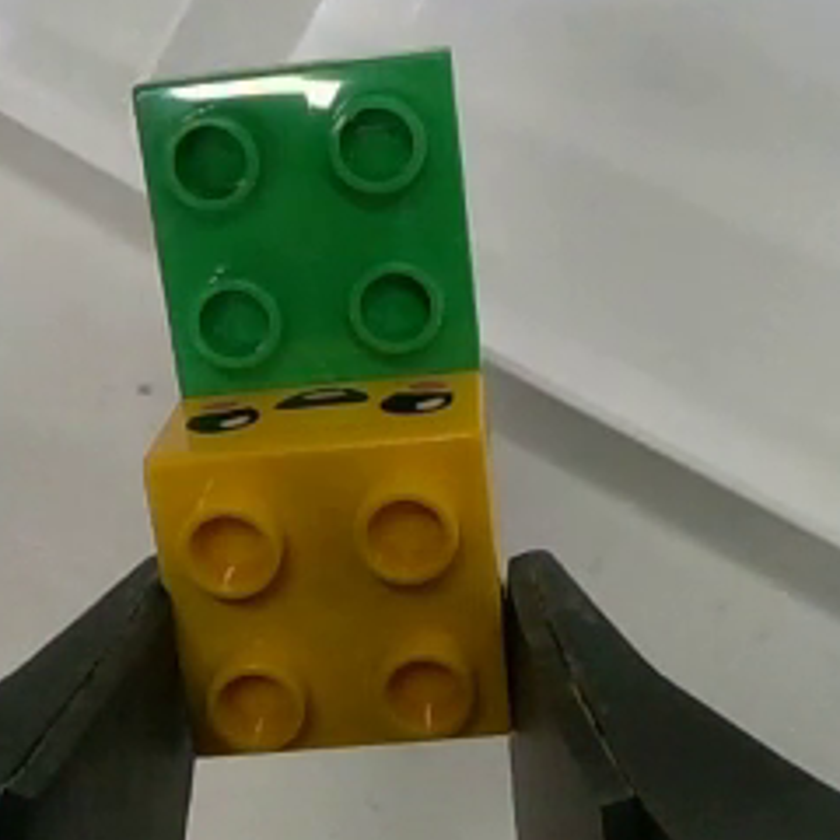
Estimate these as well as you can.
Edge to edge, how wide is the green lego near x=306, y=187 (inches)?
1.2

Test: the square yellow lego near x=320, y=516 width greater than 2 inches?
no

